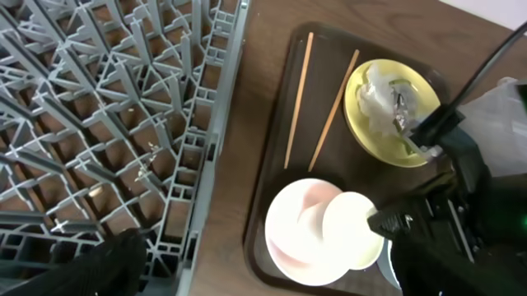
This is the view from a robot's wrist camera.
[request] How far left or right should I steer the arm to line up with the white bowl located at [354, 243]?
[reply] Right by 9.4 cm.
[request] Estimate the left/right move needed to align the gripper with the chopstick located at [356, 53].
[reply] Right by 15.5 cm.
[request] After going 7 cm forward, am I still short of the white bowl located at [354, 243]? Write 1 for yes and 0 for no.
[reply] 1
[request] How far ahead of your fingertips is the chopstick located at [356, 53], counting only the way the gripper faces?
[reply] 41.1 cm.
